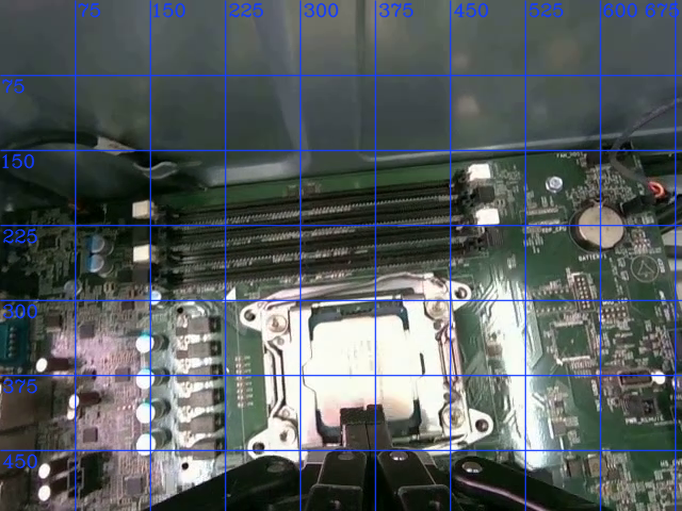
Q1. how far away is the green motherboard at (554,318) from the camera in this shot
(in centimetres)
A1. 18.5 centimetres.

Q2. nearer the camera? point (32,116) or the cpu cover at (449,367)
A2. Point (32,116).

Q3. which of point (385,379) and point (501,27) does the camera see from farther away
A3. Point (385,379).

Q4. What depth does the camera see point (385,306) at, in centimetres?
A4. 18.4 centimetres.

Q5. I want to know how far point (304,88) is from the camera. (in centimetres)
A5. 13.9 centimetres.

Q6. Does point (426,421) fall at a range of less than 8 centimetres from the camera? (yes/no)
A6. No.

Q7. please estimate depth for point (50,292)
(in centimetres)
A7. 19.4 centimetres.

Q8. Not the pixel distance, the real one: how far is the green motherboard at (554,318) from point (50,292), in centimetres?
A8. 22.9 centimetres.

